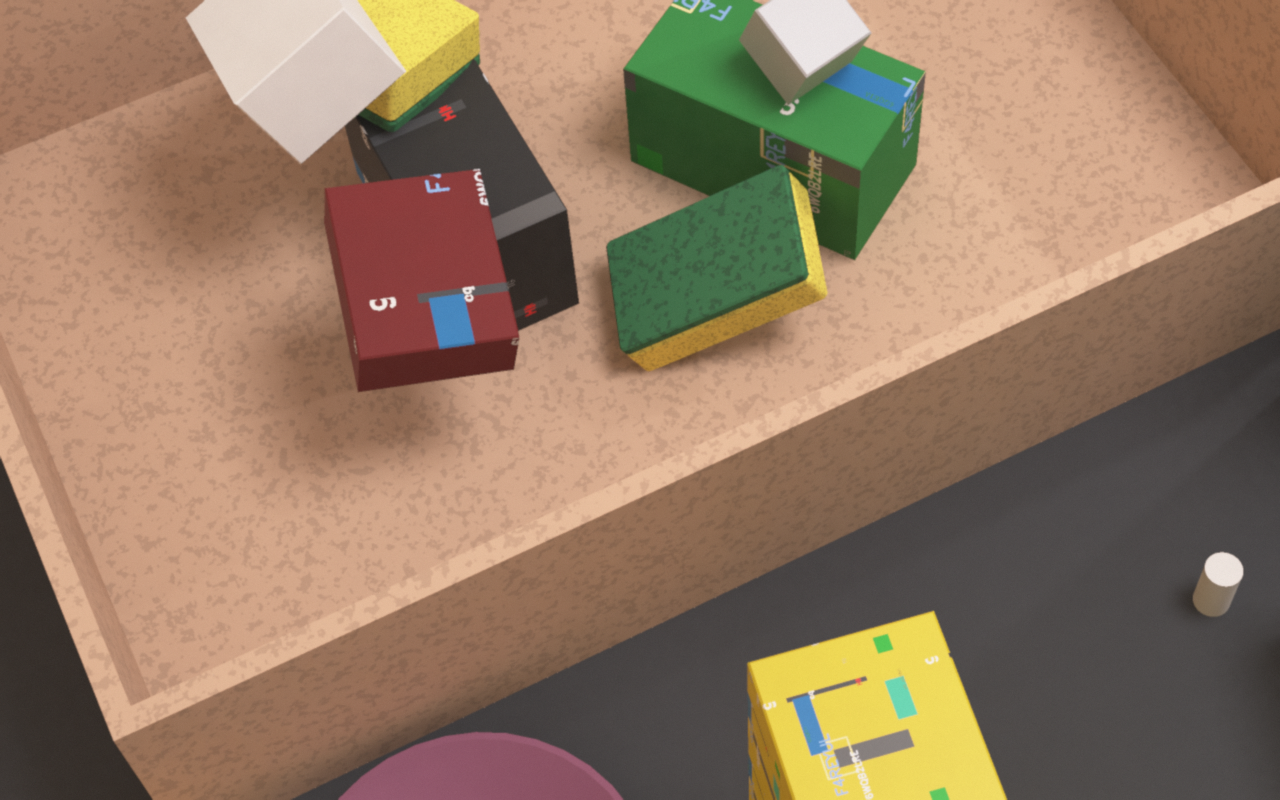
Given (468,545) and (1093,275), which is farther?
(468,545)

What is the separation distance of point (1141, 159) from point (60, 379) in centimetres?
53.6

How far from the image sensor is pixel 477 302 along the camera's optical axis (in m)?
0.923

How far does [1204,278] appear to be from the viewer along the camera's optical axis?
940mm

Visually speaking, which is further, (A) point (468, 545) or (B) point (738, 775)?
(A) point (468, 545)

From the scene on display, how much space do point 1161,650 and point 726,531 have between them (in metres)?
0.198

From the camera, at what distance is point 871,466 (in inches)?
36.73

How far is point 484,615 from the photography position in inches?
34.41

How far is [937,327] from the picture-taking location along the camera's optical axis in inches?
40.48

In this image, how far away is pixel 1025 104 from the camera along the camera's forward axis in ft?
3.588

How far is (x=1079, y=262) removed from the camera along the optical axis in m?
1.043

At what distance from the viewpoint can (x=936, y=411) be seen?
920mm

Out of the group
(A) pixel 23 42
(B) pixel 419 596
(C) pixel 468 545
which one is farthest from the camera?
(A) pixel 23 42

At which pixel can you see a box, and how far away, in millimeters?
(420, 280), 924 millimeters

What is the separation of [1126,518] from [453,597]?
0.318m

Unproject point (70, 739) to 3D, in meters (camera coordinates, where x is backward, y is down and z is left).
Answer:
(-0.945, 0.147, 0.247)

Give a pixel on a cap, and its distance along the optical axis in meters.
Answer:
(1217, 584), 0.923 meters

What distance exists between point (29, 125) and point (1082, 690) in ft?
1.932

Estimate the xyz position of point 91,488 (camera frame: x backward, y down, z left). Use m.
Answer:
(-1.005, 0.041, 0.253)
